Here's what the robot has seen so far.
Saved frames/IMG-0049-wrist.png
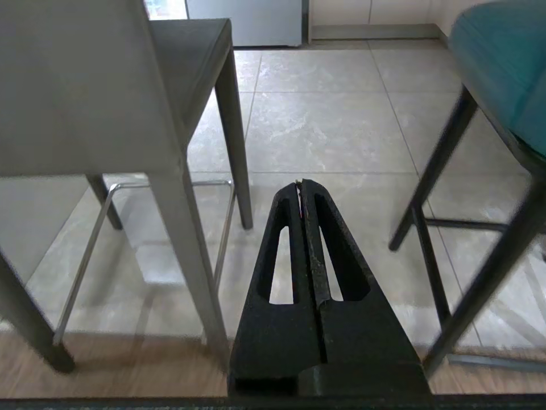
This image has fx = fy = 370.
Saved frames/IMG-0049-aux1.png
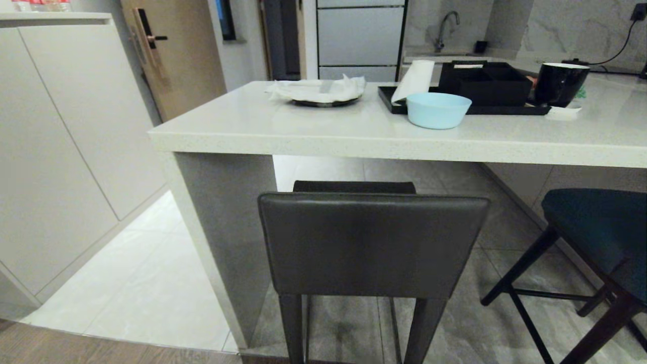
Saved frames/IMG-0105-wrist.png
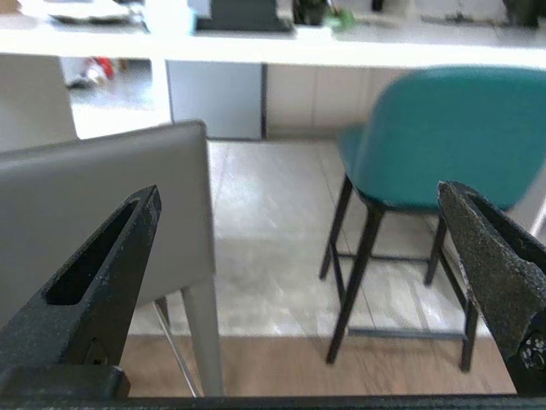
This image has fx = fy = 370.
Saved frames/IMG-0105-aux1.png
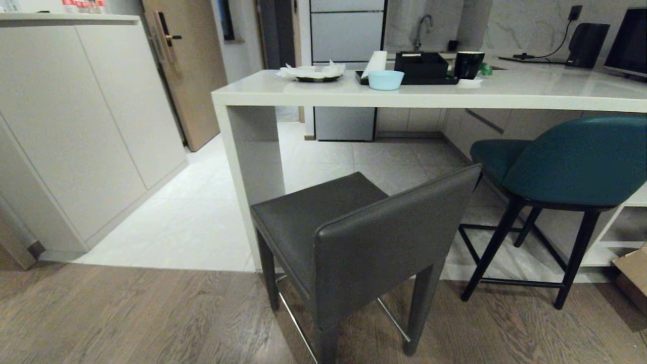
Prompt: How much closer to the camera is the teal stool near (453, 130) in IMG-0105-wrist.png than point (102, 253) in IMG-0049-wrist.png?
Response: 0.344 m.

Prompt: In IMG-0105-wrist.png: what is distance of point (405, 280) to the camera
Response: About 1.366 m.

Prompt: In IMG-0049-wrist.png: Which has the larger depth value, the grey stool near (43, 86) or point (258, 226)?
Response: Point (258, 226).

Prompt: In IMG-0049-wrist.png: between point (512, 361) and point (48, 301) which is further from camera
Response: Point (48, 301).

